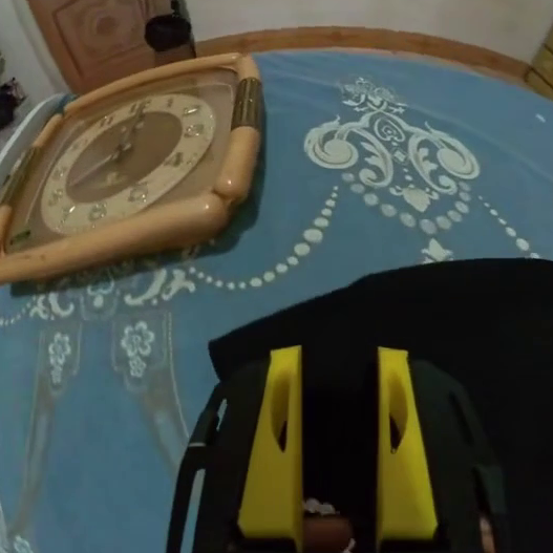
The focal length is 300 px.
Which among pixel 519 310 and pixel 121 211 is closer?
pixel 519 310

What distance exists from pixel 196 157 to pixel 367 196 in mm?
212

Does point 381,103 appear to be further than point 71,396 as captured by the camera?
Yes

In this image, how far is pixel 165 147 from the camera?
38.3 cm

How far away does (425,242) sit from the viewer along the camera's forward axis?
1.025ft

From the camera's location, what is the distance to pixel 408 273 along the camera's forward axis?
10.49 inches

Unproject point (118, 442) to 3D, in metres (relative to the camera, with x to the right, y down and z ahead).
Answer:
(-0.167, 0.150, 0.245)

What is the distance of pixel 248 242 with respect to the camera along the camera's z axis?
331 mm

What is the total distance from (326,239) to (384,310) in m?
0.111

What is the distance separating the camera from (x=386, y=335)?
0.233 metres

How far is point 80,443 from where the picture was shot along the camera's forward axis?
0.248m

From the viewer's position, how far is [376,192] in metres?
0.351

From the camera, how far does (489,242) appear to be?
307 mm

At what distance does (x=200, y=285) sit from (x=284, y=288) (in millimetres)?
88

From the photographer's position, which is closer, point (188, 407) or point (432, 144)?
point (188, 407)

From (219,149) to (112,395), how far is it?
0.303 metres

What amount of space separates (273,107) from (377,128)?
6.39 inches

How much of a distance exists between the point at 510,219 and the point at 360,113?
27.1 centimetres

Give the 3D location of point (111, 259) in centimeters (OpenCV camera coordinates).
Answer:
(-18.0, -2.7, 30.8)

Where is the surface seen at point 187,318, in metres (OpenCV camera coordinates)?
(-0.091, 0.039, 0.297)

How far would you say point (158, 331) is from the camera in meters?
0.294
